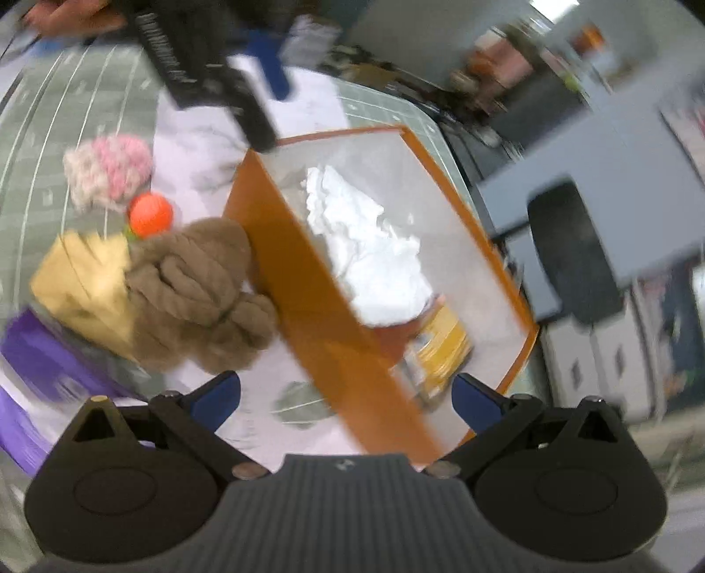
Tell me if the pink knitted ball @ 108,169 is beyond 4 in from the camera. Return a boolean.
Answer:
true
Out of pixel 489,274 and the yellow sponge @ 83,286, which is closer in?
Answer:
the yellow sponge @ 83,286
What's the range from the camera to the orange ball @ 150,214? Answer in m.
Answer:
0.239 m
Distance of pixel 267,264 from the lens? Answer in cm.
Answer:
27.0 cm
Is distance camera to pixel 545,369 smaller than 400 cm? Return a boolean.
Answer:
true
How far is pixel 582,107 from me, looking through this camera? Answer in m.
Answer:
2.287 m
